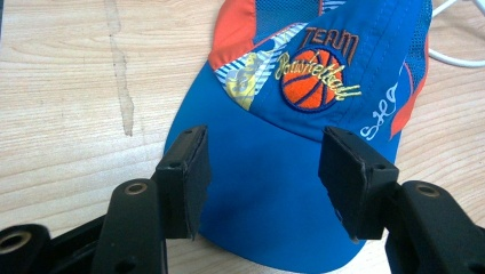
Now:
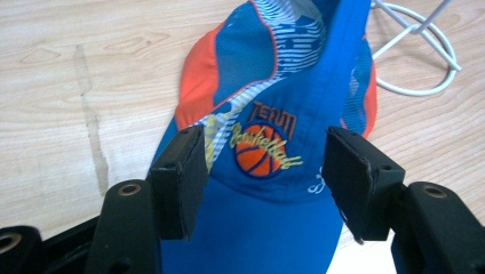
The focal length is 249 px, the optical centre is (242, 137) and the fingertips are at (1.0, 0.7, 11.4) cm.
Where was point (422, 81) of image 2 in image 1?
[471, 53]
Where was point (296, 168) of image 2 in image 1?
[353, 99]
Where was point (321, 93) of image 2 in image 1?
[393, 7]
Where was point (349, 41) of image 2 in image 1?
out of view
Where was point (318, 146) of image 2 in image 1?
[382, 74]
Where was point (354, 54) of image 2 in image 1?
out of view
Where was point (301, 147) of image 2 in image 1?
[361, 74]
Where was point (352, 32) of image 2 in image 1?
out of view
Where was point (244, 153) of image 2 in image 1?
[292, 83]
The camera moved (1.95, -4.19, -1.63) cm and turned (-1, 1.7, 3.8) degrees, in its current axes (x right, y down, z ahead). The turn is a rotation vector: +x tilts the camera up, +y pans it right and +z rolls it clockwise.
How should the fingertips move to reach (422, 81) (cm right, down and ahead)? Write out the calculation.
Same point in image 1: (471, 53)
Lens distortion: small
With the camera's turn undone = (471, 53) rotated by (1, -1.7, -3.8) degrees = (453, 36)
Parallax in y = 36 - 81 = -45 px
Pixels from centre = 36 - 137 = -101 px
Depth = (focal length * move down - pixels from centre * move ahead) / parallax = (249 * (-4.19) - (-101) * (-1.63)) / (-45) = (-1043.31 - 164.63) / (-45) = -1207.94 / (-45) = 26.8 cm
Right of the camera ~ 19.6 cm
Down from the camera ~ -6.1 cm
Offset = (right, down, depth) - fingertips = (19.6, -6.1, 26.8) - (1.0, 0.7, 11.4) = (18.6, -6.8, 15.4) cm
Would closing now pinch that exact spot? no
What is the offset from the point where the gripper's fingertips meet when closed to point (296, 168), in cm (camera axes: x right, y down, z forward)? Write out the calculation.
Same point in image 1: (353, 99)
Lens distortion: small
With the camera's turn undone = (353, 99) rotated by (1, -1.7, -3.8) degrees = (342, 88)
Parallax in y = 88 - 168 = -80 px
Pixels from centre = 88 - 137 = -49 px
Depth = (focal length * move down - pixels from centre * move ahead) / parallax = (249 * (-4.19) - (-49) * (-1.63)) / (-80) = (-1043.31 - 79.87) / (-80) = -1123.18 / (-80) = 14.0 cm
Right of the camera = (x - centre x) * depth / focal length = (296 - 242) * 14.0 / 249 = 3.0 cm
Down from the camera = (y - centre y) * depth / focal length = (168 - 137) * 14.0 / 249 = 1.7 cm
Offset = (right, down, depth) - fingertips = (3.0, 1.7, 14.0) - (1.0, 0.7, 11.4) = (2.0, 1.0, 2.6) cm
Would closing now pinch that exact spot? no
